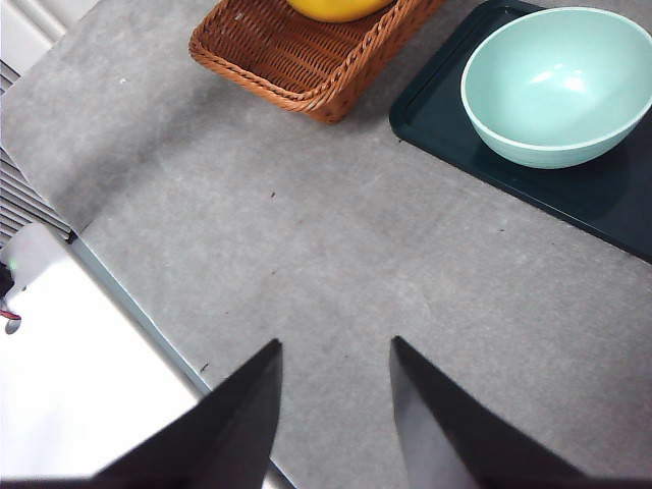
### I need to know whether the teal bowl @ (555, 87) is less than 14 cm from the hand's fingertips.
no

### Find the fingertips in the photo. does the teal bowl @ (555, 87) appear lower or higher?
higher

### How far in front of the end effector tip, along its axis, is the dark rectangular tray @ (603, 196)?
200 mm

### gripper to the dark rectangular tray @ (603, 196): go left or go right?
right

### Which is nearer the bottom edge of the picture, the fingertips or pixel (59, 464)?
pixel (59, 464)

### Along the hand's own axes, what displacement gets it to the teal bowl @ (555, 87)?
right: 170 mm, up: 56 mm, forward: 269 mm

